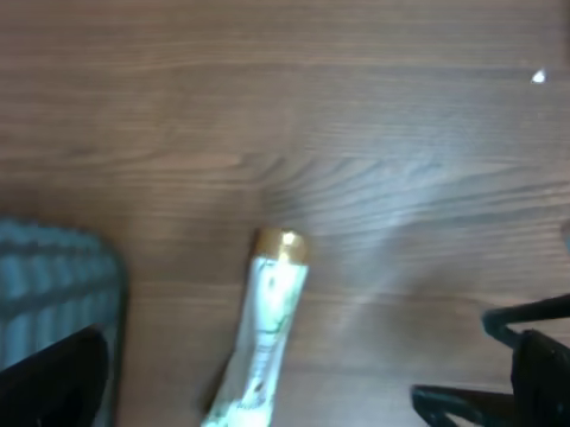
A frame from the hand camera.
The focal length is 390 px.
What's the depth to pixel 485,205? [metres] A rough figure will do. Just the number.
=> 0.35
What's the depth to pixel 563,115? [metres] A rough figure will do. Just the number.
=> 0.34
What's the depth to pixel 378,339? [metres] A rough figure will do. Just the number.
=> 0.35
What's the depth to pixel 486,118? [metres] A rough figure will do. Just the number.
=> 0.35
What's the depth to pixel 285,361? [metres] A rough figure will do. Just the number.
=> 0.35
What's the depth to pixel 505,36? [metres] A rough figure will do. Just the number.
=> 0.35
